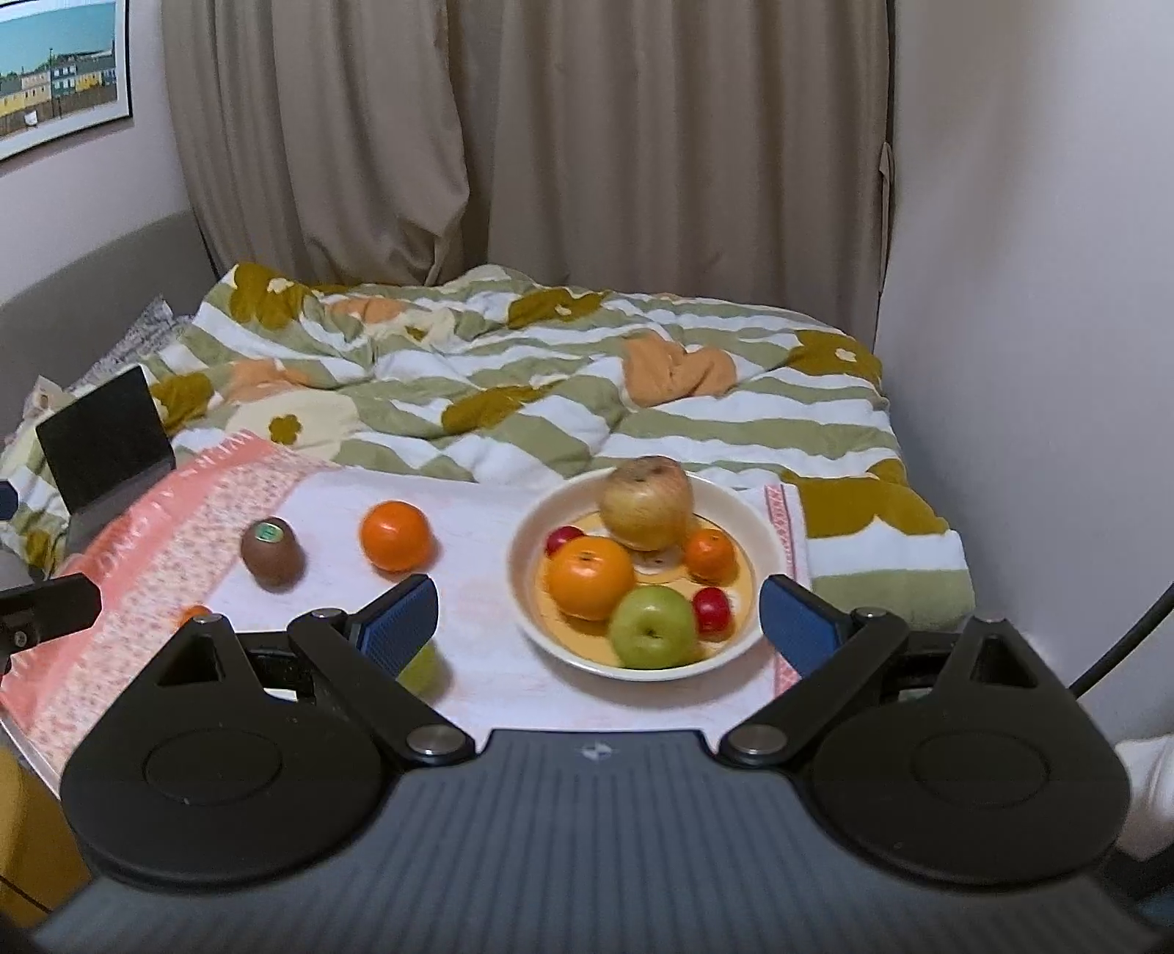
Does the green apple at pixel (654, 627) come in wider than 9 centimeters? No
How far should the cream plate at pixel (577, 498) move left/right, up/down and forward/back, in the camera's frame, to reach where the green apple at pixel (654, 627) is? Measure in centimeters. 4.8 centimeters right, 6.4 centimeters down, 13.6 centimeters back
